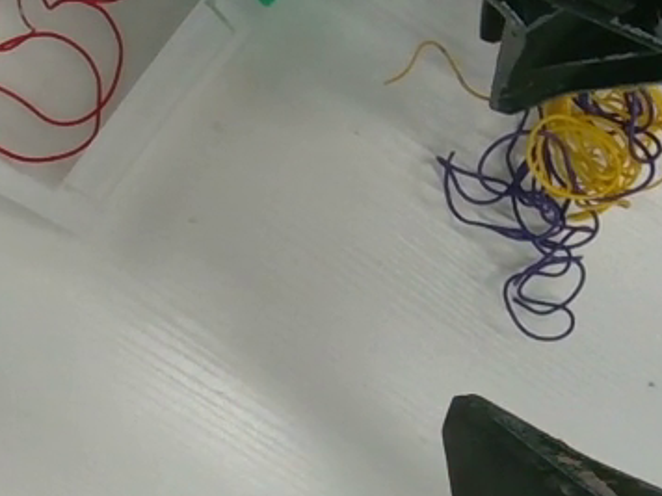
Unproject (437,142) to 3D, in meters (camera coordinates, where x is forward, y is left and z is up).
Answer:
(0.373, -0.046, 0.047)

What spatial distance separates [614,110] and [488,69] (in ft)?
0.183

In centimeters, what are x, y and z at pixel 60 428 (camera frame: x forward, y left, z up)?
(36.4, 12.9, -8.6)

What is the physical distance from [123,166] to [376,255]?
0.399 ft

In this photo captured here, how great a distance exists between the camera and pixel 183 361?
36.8 cm

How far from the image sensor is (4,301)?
1.172 ft

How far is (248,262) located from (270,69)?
87 millimetres

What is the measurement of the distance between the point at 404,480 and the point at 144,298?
0.151 m

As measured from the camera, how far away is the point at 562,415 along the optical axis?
39.0 centimetres

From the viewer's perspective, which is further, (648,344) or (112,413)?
(648,344)

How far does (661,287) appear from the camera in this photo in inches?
15.35

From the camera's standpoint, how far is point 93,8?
0.349 metres

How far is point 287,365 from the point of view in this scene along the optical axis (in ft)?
1.227

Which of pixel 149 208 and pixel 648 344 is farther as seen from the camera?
pixel 648 344

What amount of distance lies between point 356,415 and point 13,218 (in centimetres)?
18.4

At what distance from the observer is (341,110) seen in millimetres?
368

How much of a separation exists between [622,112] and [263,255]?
16.2 cm

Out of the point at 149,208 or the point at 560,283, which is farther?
the point at 560,283

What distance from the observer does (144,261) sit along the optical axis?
0.363 metres

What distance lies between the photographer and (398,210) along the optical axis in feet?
1.226

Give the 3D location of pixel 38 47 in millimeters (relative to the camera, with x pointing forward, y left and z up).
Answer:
(348, 130, 89)
